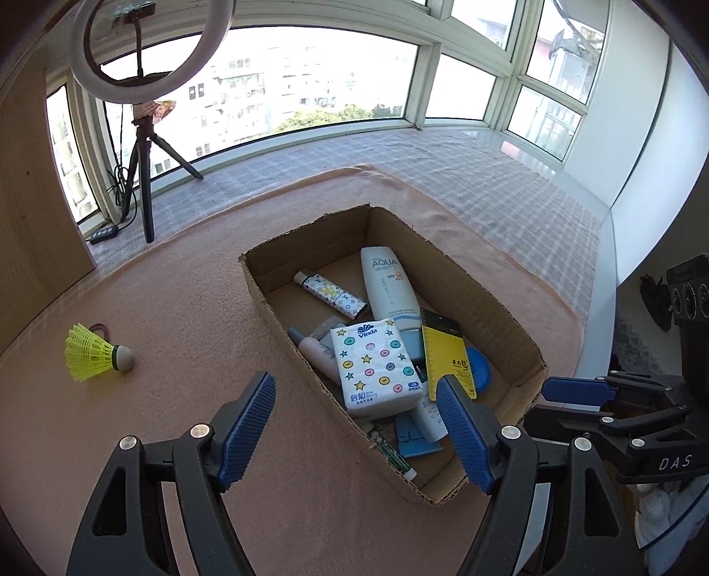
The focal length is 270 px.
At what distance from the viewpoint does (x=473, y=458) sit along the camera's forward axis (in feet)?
0.229

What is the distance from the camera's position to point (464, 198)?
49.1 centimetres

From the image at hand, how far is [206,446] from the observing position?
64mm

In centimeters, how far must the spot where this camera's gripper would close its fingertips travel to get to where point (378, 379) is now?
5.7

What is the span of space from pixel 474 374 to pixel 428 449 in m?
0.082

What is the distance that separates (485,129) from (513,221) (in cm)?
97.0

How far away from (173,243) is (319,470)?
13.76 inches

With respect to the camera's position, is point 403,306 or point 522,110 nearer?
point 403,306

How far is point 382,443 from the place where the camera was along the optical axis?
0.612 ft

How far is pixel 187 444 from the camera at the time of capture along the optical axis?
61 millimetres

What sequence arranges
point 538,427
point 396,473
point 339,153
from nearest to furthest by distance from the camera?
point 538,427, point 396,473, point 339,153

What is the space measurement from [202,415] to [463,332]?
0.272 metres

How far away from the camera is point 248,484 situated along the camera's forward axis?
171 mm

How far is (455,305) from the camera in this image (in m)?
0.272

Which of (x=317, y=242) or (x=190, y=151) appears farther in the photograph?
(x=190, y=151)

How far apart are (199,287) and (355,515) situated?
0.940 ft

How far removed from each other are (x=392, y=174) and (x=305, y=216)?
0.785 ft

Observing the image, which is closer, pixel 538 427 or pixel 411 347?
pixel 538 427

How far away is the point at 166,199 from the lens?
1.303 feet

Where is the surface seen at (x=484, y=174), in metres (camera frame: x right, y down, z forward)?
(0.339, -0.339, 0.608)

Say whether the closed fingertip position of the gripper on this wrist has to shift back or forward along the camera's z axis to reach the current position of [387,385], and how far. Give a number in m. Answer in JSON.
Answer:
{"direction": "forward", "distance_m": 0.048}

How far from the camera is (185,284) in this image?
0.283 meters

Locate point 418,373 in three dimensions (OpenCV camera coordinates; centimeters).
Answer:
(5.2, 5.9, 21.7)

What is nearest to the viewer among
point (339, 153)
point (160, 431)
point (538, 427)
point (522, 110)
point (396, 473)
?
point (538, 427)

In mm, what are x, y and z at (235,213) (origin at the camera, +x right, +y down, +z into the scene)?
(-185, -135, 373)

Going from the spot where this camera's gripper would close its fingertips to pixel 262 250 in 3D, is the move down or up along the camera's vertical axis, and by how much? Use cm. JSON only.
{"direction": "up", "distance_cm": 8.4}

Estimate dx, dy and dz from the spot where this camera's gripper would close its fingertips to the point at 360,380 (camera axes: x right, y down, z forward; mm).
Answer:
(4, 19, 52)
